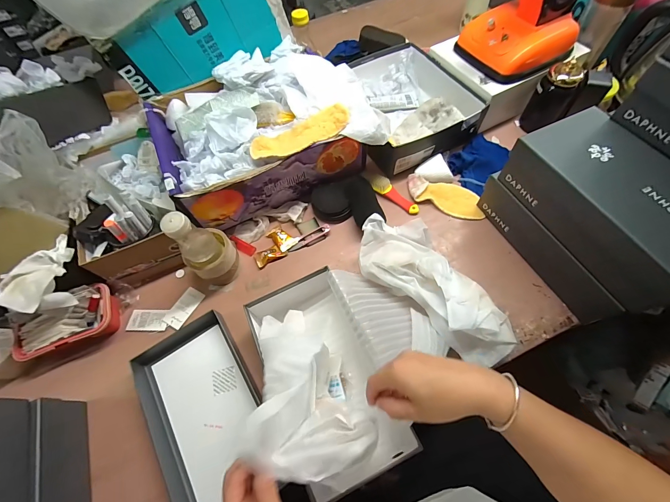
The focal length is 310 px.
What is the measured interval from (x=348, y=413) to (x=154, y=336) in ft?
1.366

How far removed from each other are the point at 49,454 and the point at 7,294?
253mm

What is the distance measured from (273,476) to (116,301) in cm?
48.3

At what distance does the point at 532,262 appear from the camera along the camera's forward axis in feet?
1.926

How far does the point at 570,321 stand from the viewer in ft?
1.782

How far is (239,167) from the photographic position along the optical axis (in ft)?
1.906

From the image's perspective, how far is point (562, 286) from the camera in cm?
54.6

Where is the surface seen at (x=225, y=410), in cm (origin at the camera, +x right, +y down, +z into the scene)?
(-18.3, 26.8, 51.4)

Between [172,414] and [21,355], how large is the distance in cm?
28.6

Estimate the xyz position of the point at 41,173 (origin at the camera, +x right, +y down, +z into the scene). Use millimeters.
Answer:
(-518, -136, 541)

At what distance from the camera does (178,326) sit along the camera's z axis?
58.5 cm

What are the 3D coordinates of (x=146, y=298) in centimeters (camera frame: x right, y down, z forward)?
(-38.2, 9.7, 62.0)

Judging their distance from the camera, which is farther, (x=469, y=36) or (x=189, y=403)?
(x=469, y=36)

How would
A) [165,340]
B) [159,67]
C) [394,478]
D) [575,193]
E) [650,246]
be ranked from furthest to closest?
1. [159,67]
2. [165,340]
3. [394,478]
4. [575,193]
5. [650,246]

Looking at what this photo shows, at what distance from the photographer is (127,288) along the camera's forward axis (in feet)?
2.032

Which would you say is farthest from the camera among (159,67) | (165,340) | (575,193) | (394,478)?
(159,67)

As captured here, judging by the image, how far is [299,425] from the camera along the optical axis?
0.371 metres

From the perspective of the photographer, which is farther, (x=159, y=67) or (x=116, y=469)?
(x=159, y=67)

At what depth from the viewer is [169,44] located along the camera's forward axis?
2.032 ft

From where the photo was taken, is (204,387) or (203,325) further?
(203,325)

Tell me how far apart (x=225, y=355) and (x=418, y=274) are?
1.244ft

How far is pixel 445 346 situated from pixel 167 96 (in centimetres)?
78.0

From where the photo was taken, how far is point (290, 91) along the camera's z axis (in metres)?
0.632
